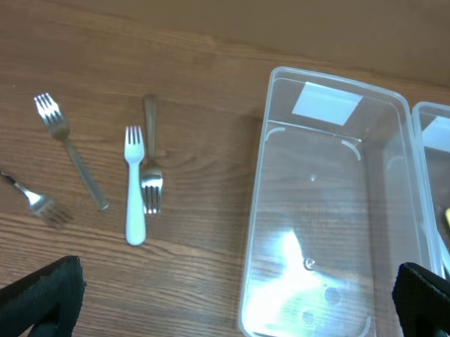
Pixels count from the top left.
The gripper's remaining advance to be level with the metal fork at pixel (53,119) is 33.5 cm.
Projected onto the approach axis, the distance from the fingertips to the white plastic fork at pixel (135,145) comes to 32.0 cm.
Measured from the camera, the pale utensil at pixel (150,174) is 40.8 cm away.
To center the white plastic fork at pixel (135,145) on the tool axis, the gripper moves 14.0 cm left and 9.8 cm down.
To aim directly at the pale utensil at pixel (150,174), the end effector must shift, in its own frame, down.
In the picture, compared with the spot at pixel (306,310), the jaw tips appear higher.
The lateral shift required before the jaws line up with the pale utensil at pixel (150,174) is 11.4 cm left.
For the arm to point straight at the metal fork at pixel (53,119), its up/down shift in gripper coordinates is 6.6 cm down.
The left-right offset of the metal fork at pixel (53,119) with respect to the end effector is 24.9 cm left.
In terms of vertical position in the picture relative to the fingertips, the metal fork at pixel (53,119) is further up.
